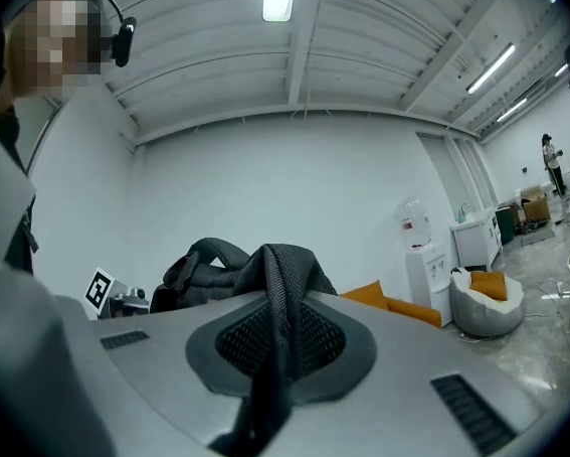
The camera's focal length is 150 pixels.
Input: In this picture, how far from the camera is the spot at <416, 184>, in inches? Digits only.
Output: 60.4
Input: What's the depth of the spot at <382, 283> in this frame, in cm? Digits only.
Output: 131.8
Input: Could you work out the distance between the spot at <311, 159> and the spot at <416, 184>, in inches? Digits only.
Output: 56.6
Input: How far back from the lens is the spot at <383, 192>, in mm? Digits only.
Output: 1464
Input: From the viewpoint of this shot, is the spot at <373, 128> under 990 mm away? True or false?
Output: false
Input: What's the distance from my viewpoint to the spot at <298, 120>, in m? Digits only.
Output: 1.519
